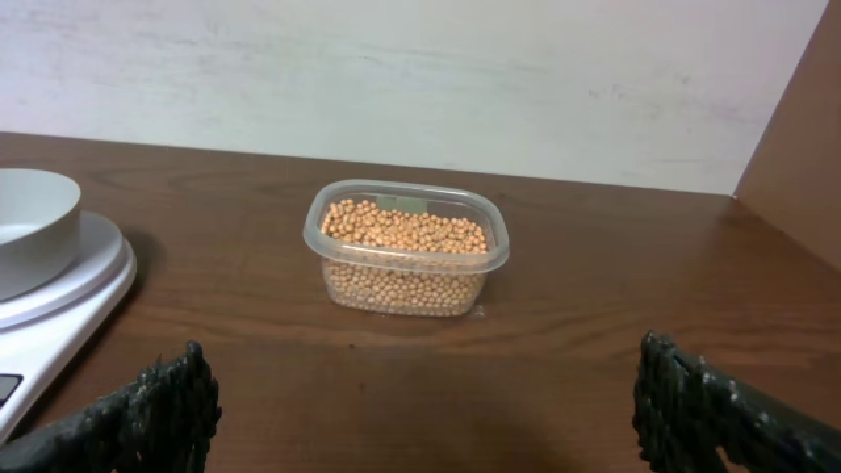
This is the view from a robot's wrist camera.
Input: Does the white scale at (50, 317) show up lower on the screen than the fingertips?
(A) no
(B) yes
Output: A
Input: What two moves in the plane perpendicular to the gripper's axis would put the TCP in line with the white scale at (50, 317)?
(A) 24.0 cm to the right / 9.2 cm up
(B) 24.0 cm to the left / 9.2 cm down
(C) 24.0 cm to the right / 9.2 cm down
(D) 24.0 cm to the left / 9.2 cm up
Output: B
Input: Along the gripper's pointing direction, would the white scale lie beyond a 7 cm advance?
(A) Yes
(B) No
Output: A
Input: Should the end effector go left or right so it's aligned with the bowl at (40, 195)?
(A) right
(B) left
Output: B
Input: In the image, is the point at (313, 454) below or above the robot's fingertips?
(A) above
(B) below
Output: B
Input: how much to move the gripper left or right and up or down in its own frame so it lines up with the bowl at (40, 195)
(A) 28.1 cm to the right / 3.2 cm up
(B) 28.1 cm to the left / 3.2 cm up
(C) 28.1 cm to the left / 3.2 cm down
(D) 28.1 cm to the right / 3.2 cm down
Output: C
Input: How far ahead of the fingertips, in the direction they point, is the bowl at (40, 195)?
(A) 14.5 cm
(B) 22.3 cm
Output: B
